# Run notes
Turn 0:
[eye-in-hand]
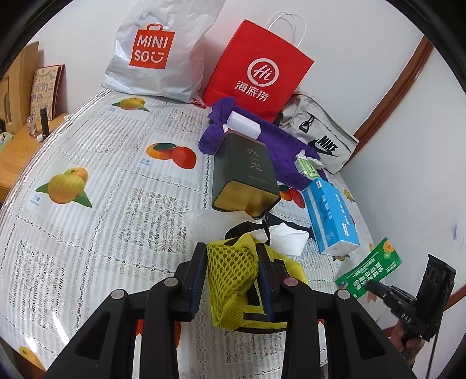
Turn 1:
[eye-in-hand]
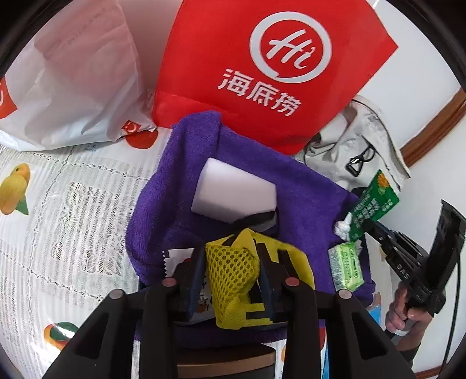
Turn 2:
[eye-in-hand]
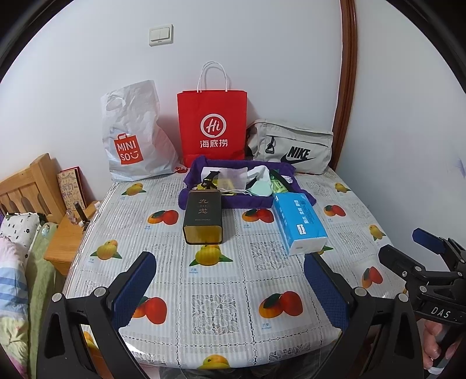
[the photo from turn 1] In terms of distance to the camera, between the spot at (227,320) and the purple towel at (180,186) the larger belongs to the purple towel at (180,186).
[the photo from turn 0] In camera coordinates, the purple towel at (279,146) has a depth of 47.9 centimetres.
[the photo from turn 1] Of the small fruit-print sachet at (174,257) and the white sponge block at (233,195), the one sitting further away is the white sponge block.
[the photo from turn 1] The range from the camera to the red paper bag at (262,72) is 14.5 centimetres.
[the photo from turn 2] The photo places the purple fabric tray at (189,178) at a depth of 51.8 centimetres.
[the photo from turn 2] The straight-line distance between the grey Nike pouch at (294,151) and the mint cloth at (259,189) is 22.6 centimetres.
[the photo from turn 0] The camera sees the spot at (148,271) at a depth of 15.7 centimetres.
